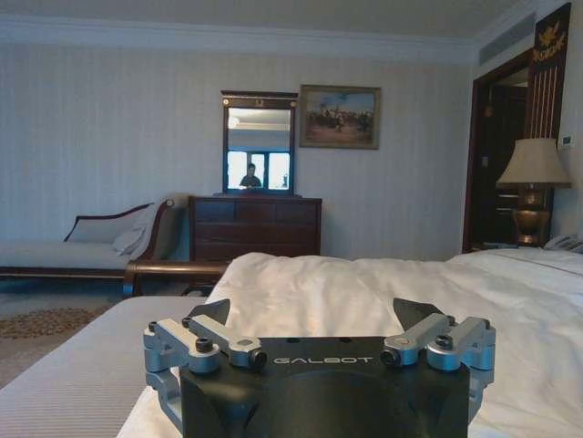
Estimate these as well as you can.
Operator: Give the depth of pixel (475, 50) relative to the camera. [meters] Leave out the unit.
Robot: 3.576
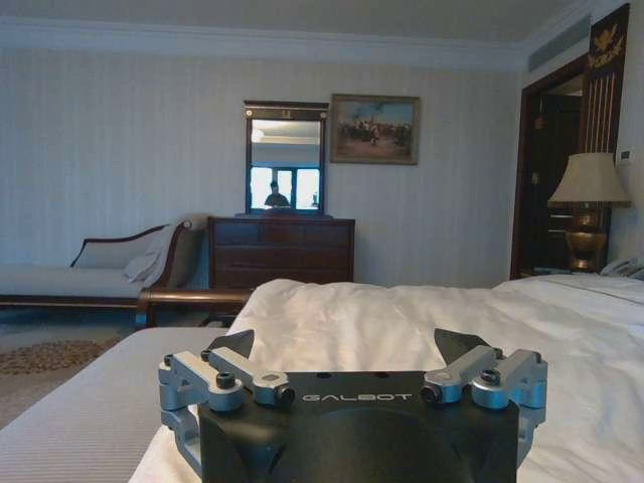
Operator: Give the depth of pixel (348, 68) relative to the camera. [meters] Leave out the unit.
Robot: 3.532
